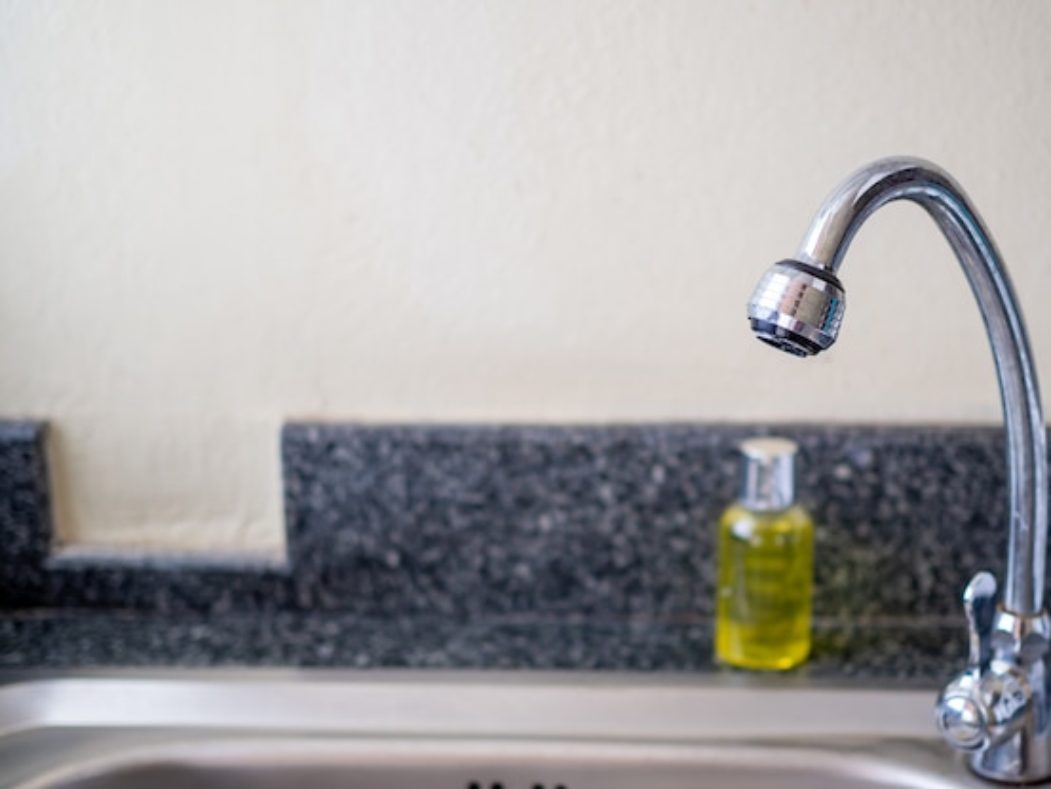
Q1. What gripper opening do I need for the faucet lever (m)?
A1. about 0.014 meters

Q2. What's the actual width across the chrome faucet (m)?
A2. about 0.146 meters

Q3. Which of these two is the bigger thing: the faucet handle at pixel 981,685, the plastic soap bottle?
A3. the plastic soap bottle

